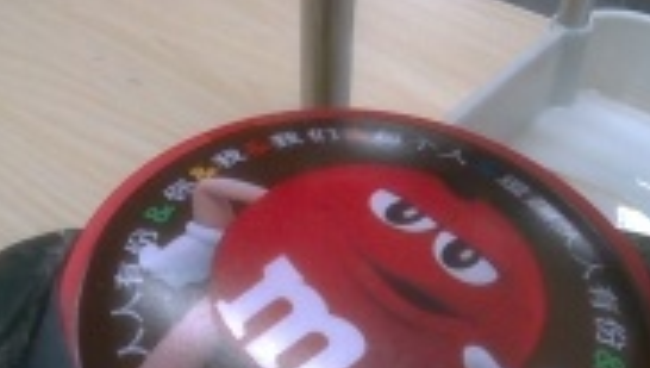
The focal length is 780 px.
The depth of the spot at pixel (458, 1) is 48.2 cm.
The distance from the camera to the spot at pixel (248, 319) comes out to 7.9 cm.
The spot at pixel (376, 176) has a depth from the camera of 9.7 cm.
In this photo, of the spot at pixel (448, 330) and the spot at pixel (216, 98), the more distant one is the spot at pixel (216, 98).
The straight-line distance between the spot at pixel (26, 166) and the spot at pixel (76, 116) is 4.2 cm.
